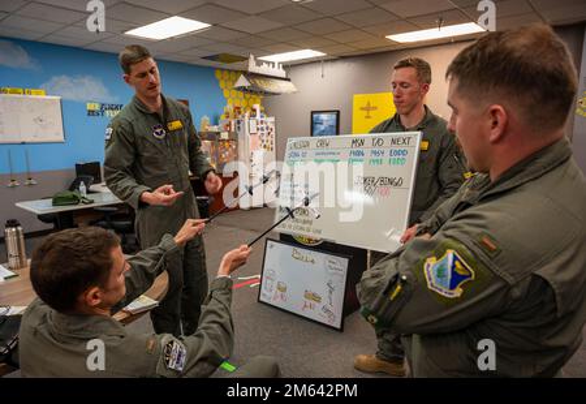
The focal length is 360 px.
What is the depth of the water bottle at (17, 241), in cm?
187.6
